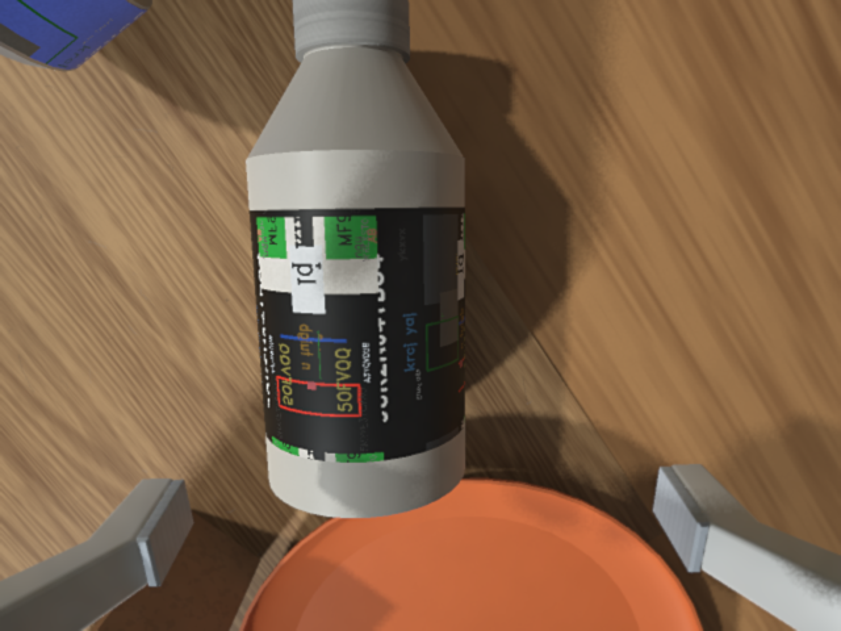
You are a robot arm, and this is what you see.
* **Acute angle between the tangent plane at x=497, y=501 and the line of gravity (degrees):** 73
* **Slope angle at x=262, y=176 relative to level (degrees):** 46
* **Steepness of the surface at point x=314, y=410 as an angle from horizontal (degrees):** 20
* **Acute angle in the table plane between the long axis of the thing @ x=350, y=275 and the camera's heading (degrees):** 0
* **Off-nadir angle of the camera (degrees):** 11
